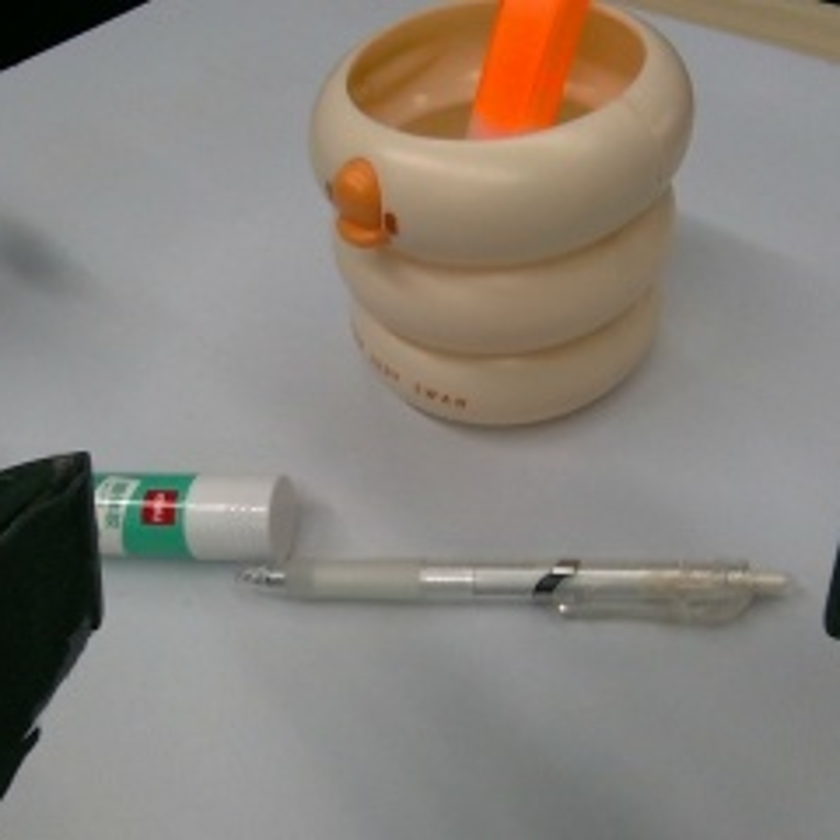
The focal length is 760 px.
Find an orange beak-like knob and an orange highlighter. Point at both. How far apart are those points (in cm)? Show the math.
Orange beak-like knob: at (365, 225), depth ≈ 18.8 cm
Orange highlighter: at (523, 92), depth ≈ 20.9 cm
Gap across the image ≈ 6.0 cm
Depth gap = 20.9 - 18.8 = 2.1 cm
Distance = sqrt(gap across the image^2 + depth gap^2) = sqrt(6.0^2 + 2.1^2) = 6.4 cm
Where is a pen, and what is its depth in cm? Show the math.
Location: (687, 589)
Edge pixels: (260, 591), (785, 591)
Size in the image = 785 - 260 = 525 px
Real size ≈ 14.0 cm
Depth = focal length * real size / size in the image = 760 * 14.0 / 525 = 20.3 cm
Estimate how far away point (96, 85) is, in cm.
45.9
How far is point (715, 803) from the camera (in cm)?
16.8
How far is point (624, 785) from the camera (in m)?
0.173
